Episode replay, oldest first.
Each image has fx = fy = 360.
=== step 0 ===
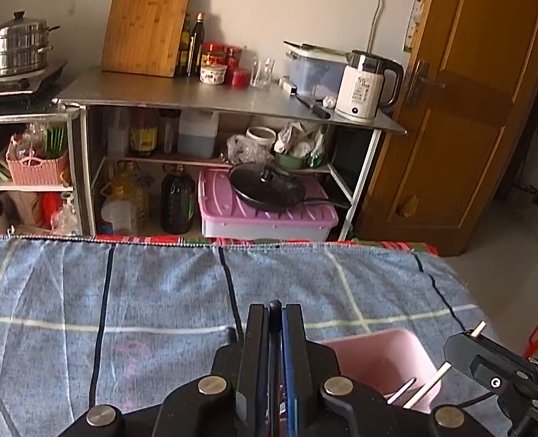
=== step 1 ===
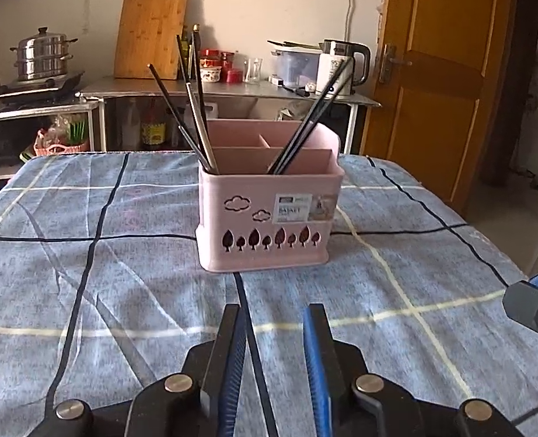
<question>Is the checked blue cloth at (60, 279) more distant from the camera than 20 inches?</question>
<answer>no</answer>
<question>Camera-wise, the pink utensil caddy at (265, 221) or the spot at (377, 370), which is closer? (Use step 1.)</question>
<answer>the spot at (377, 370)</answer>
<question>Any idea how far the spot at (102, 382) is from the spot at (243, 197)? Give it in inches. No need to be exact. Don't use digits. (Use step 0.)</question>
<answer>forty inches</answer>
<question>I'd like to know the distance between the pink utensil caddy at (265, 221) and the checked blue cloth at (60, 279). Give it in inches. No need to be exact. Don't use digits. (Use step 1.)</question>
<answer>nine inches</answer>
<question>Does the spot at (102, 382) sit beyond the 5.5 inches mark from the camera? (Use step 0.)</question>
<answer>yes</answer>
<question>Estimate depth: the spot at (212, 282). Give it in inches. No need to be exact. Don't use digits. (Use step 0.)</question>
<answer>eighteen inches</answer>
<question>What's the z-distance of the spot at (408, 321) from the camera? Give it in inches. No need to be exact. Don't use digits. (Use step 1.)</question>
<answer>thirteen inches</answer>
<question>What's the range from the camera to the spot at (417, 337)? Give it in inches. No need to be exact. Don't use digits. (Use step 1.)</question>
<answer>twelve inches</answer>
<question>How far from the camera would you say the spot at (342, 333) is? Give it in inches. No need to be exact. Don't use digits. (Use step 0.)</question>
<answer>seventeen inches</answer>
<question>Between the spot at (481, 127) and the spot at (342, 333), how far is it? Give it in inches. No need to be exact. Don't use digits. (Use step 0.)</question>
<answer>fifty-seven inches</answer>
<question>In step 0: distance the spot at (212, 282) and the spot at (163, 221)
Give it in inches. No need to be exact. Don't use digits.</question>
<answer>forty-nine inches</answer>
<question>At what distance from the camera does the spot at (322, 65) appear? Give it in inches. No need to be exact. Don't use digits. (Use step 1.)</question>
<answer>fifty-three inches</answer>
